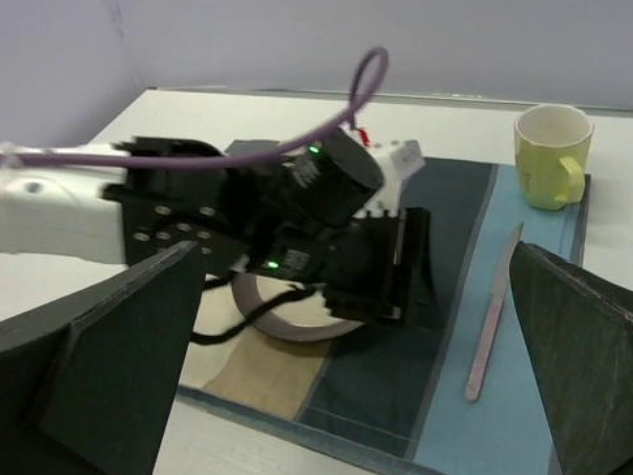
To tow the cup closer to the centre of the photo, which side of it should the rope be tied to, left or right? Answer: left
Which way should a virtual pan shift the view, left or right, so that the cup drifts toward the centre? Answer: right
